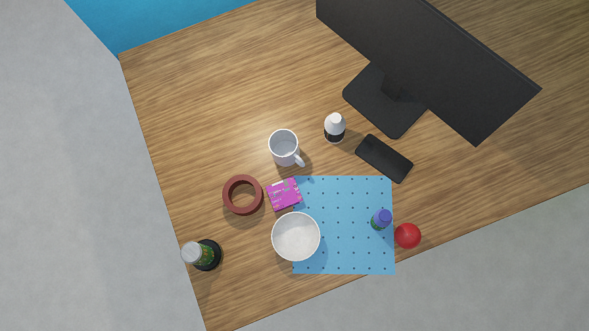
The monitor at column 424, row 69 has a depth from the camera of 1.02 m.
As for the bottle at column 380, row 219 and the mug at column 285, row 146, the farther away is the mug.
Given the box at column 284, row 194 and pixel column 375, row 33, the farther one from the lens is the box at column 284, row 194.
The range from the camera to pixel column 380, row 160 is 1.26 m.
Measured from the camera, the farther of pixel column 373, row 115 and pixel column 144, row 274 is pixel column 144, row 274.
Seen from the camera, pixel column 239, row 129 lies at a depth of 1.31 m.
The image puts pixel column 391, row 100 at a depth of 1.30 m.
